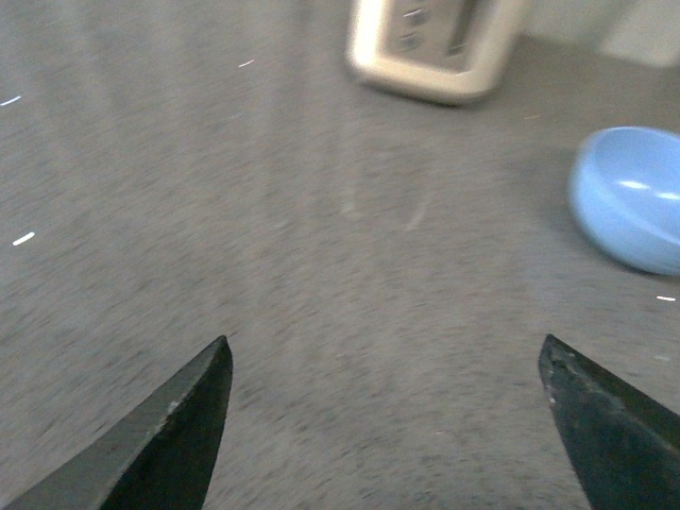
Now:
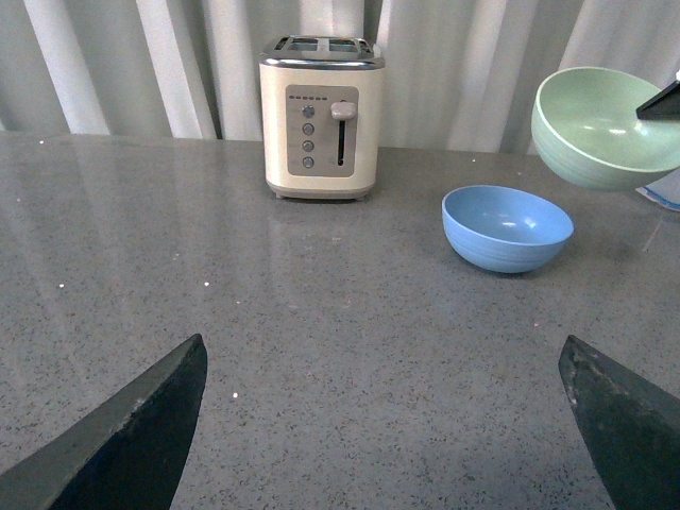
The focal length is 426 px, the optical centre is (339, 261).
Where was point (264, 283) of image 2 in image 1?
[314, 205]
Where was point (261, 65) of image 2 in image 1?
out of view
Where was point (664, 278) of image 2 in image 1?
out of view
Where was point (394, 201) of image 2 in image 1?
[510, 118]
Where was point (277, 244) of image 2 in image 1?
[344, 152]
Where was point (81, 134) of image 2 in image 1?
out of view
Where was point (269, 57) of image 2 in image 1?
out of view
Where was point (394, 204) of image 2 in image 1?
[509, 123]
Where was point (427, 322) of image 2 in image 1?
[511, 316]
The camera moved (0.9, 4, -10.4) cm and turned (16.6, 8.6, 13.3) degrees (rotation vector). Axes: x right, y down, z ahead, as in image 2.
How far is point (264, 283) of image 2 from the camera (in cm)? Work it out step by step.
In image 1: (314, 205)
Lens distortion: small
With the camera's turn undone = (314, 205) rotated by (-16.6, -8.6, -13.3) degrees = (250, 344)
Disparity in y = 344 - 283 = 61 px
Pixels from centre = 344 - 261 = 83 px
Depth = (focal length * move down - pixels from centre * move ahead) / disparity = (426 * 4 - 83 * (-10.4)) / 61 = (1704 - (-863.2)) / 61 = 2567.2 / 61 = 42.1 cm
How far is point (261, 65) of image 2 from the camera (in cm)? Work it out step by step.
In image 1: out of view, so can't triangulate
Depth ≈ 48.8 cm
